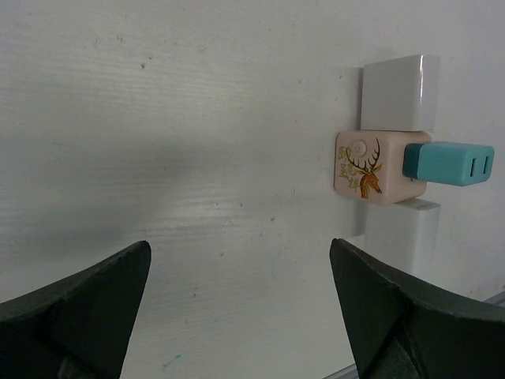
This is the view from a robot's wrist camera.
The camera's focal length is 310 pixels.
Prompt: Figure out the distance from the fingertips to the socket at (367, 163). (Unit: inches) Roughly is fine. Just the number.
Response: 6

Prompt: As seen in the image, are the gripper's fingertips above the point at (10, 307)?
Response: yes

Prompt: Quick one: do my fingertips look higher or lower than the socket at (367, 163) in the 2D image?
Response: lower

